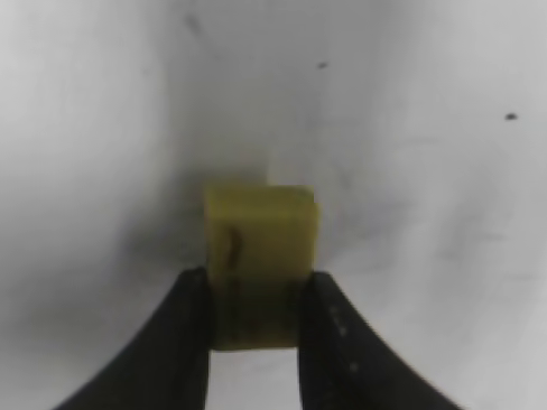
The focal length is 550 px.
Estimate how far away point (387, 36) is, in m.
0.118
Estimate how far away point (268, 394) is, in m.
0.160
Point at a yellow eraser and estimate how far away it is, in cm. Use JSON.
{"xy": [260, 229], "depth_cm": 10.6}
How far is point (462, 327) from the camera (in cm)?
15.9
